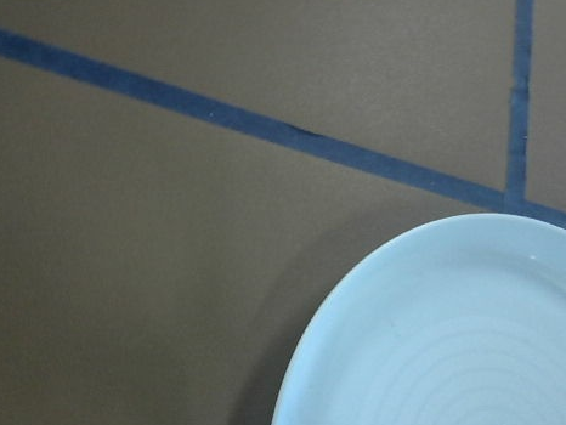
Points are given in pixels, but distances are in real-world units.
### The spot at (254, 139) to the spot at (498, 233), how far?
10.1 cm.

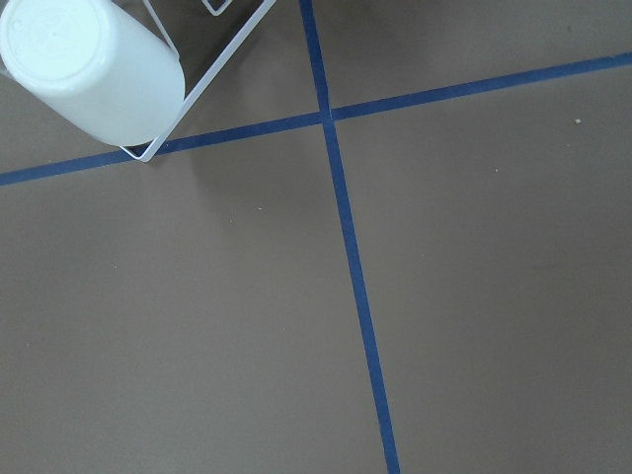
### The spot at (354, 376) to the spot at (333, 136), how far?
19.6 cm.

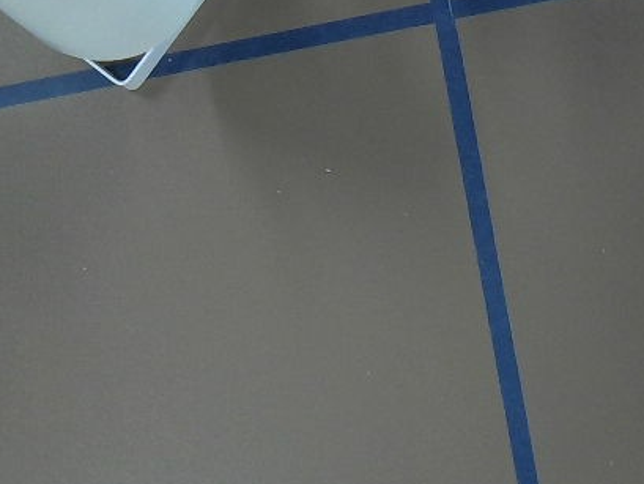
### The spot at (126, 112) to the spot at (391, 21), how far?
13.5 cm.

